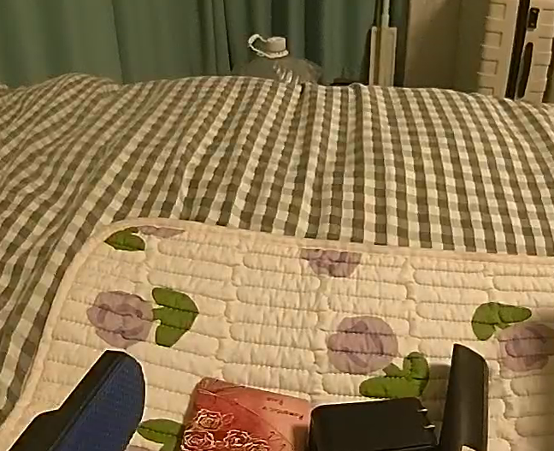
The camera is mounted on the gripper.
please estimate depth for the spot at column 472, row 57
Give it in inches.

71.9 in.

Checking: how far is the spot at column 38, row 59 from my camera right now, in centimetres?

119.6 cm.

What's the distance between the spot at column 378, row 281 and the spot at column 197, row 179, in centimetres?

18.1 cm.

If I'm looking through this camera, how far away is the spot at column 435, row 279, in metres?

0.386 m.

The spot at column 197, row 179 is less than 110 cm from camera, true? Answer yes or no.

Yes.

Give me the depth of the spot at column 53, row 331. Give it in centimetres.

32.4 cm.

